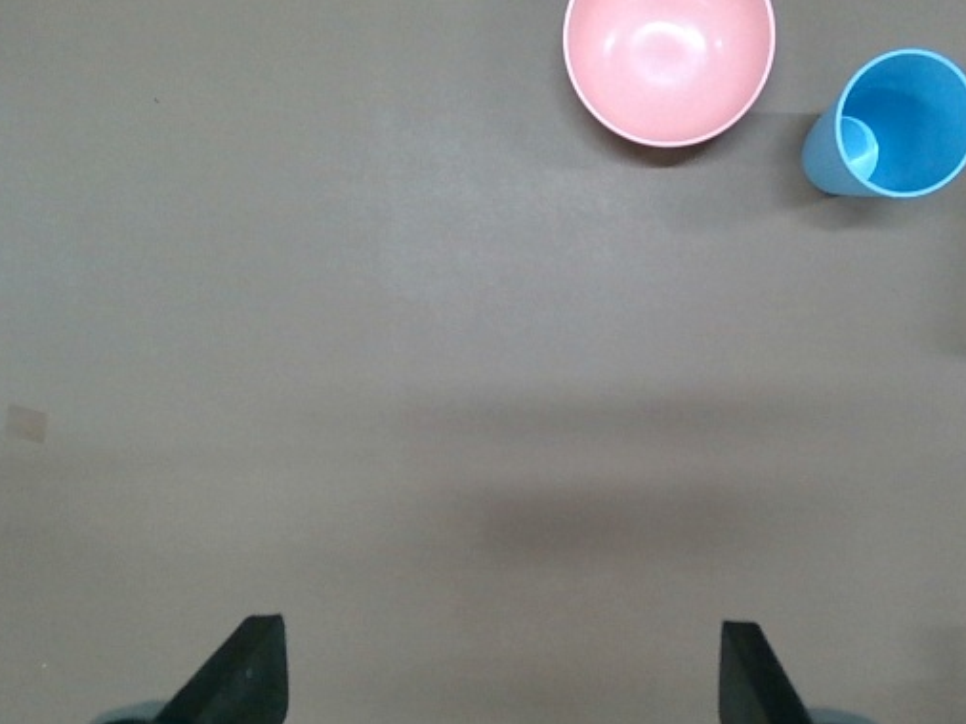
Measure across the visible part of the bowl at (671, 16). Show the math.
Physical size ~ 13.4 cm
Edge pixels: (564, 37), (774, 37)
Size in the image = 774 - 564 = 210 px
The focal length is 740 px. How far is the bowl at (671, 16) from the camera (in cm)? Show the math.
Depth = focal length * physical size / size in the image = 740 * 13.4 / 210 = 47.2 cm
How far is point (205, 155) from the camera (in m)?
0.528
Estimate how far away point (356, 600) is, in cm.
56.4
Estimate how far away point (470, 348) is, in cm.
54.1
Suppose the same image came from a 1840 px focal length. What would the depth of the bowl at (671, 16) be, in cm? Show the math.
Depth = focal length * physical size / size in the image = 1840 * 13.4 / 210 = 117.4 cm
